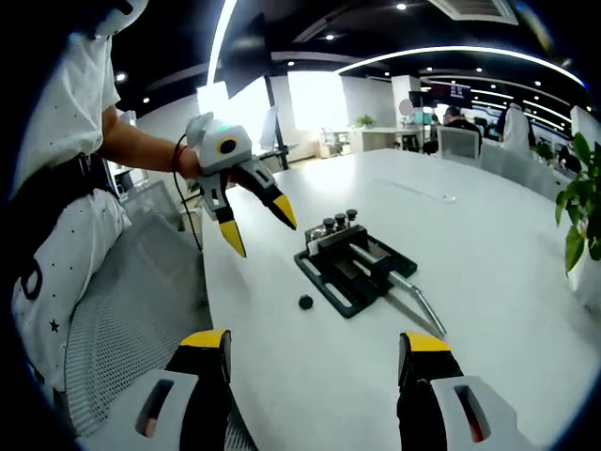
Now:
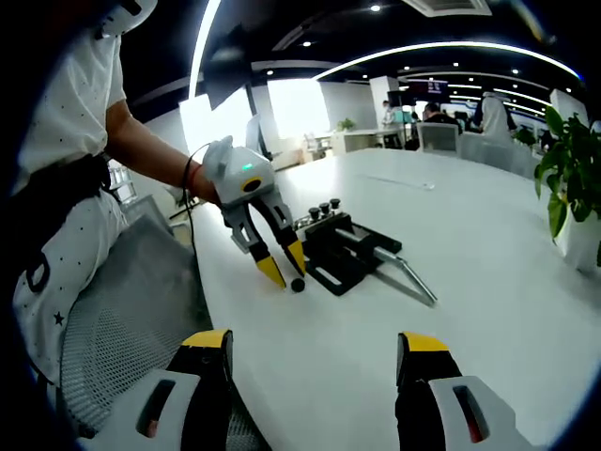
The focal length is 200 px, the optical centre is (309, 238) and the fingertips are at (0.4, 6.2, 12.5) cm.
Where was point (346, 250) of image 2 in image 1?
[358, 268]
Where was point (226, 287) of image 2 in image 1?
[232, 293]
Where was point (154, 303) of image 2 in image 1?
[156, 306]
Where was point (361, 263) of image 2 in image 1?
[373, 286]
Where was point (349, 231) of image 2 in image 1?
[364, 248]
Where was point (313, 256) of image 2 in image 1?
[324, 271]
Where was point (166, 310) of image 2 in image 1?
[169, 313]
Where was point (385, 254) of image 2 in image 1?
[400, 280]
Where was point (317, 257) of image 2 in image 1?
[328, 272]
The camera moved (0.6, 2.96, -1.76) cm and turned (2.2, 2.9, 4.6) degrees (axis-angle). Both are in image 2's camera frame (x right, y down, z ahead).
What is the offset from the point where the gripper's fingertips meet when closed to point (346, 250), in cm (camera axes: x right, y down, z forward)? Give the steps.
Same point in image 1: (358, 268)
Lens distortion: small
Without the rotation = (358, 268) rotated by (-2.2, -2.9, -4.6) degrees = (350, 272)
Parallax in y = 272 − 250 = 22 px
Pixels from centre = 272 − 238 = 34 px
Depth = (focal length × move down − pixels from centre × move ahead) ÷ parallax = (200 × 2.96 − 34 × (-1.76)) ÷ 22 = (592 − (-59.84)) ÷ 22 = 651.84 ÷ 22 = 29.6 cm
Right of the camera = (x − centre x) × depth ÷ focal length = (346 − 309) × 29.6 ÷ 200 = 5.5 cm
Down from the camera = (y − centre y) × depth ÷ focal length = (250 − 238) × 29.6 ÷ 200 = 1.8 cm
From the fingertips = (right, down, depth) − fingertips = (5.5, 1.8, 29.6) − (0.4, 6.2, 12.5) = (5.1, -4.4, 17.1) cm
Between the fingers? no
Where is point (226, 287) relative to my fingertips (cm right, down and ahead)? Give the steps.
Same point in image 1: (232, 293)
Lens distortion: too large to triangulate
Depth ≈ 29.7 cm
Right of the camera ≈ -13.5 cm
Down from the camera ≈ 7.9 cm
From the fingertips = (right, down, depth) − fingertips = (-13.5, 7.9, 29.7) − (0.4, 6.2, 12.5) = (-13.9, 1.7, 17.2) cm
Between the fingers? no
